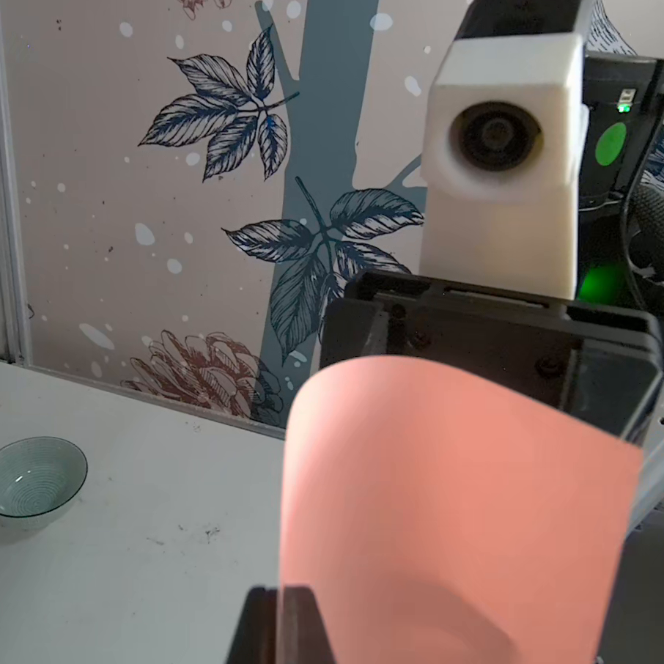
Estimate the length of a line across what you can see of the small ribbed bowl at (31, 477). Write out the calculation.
Real size ≈ 10.1 cm
Edge pixels: (2, 448), (64, 510)
Size in pixels = sqrt((64 - 2)^2 + (510 - 448)^2) = 88 px
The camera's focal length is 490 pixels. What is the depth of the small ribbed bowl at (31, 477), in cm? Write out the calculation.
Distance = focal length * real size / size in pixels = 490 * 10.1 / 88 = 56.2 cm
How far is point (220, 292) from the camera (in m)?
0.764
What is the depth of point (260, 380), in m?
0.826
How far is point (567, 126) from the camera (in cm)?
11.0
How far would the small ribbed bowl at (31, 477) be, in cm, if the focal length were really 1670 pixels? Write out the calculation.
Distance = focal length * real size / size in pixels = 1670 * 10.1 / 88 = 191.7 cm
